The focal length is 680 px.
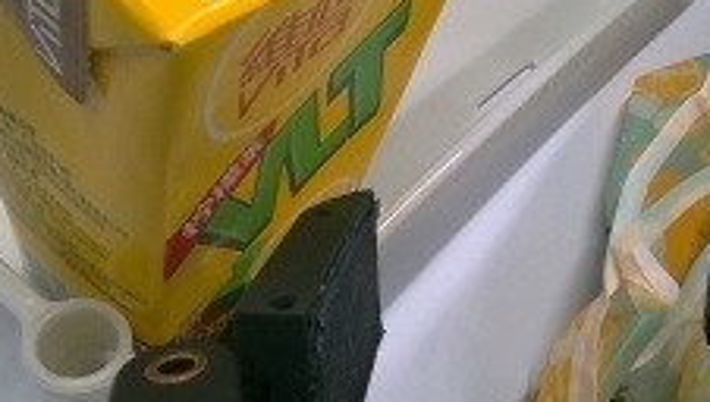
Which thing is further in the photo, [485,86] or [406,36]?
[485,86]

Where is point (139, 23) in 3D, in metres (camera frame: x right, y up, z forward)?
(-0.020, 0.017, 0.071)

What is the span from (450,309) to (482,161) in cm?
5.2

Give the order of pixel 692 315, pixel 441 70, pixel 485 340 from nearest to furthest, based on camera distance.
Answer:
pixel 692 315 → pixel 485 340 → pixel 441 70

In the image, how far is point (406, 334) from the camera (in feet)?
0.583

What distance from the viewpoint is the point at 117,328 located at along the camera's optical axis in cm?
12.5

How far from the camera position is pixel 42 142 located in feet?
0.339

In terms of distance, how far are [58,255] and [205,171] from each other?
0.154ft

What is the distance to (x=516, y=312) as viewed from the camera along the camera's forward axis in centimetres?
18.8

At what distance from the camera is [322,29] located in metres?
0.094

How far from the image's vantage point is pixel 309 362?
7.3 centimetres

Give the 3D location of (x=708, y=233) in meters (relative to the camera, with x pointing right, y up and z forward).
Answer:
(0.104, -0.009, 0.186)

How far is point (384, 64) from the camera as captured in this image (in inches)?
4.96

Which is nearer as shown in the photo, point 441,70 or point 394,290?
point 394,290

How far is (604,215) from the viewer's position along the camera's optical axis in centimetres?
21.3

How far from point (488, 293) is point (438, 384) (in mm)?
32

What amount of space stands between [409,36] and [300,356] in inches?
2.83

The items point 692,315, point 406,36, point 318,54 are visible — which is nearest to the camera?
point 318,54

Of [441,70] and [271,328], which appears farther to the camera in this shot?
[441,70]

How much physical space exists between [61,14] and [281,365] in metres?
0.043

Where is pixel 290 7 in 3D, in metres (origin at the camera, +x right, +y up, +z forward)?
(-0.007, 0.022, 0.082)

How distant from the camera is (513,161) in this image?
0.216 meters

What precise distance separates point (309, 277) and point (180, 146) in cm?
2.3
